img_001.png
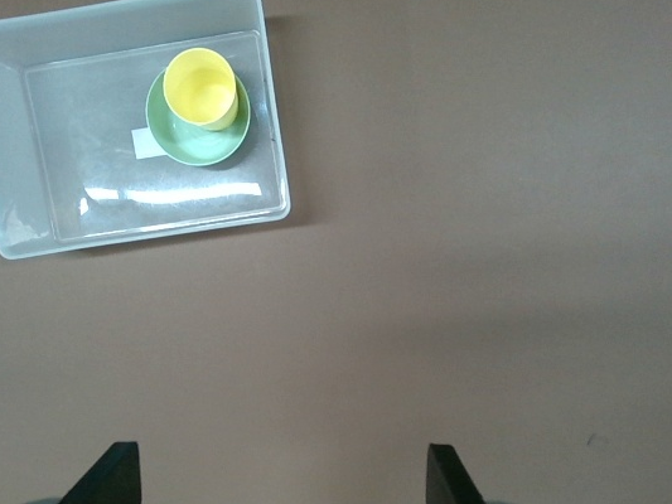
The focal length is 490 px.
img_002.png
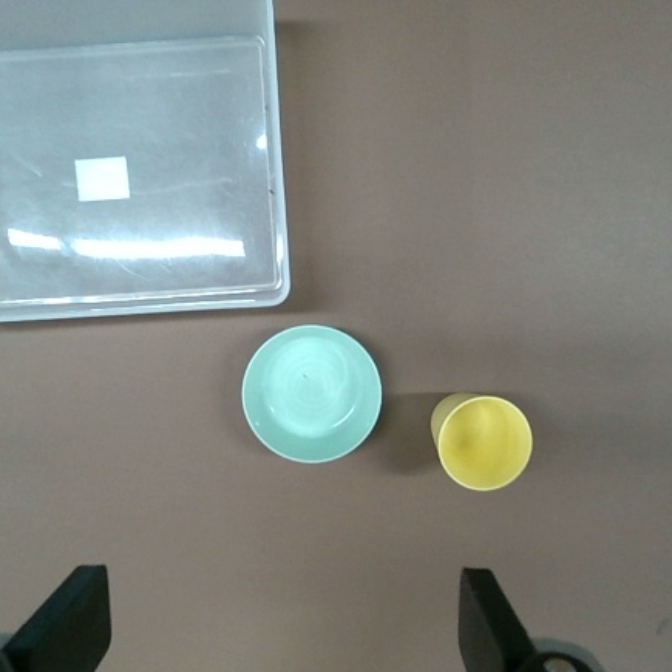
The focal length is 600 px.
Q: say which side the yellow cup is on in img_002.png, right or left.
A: right
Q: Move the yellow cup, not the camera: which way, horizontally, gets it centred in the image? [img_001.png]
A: right
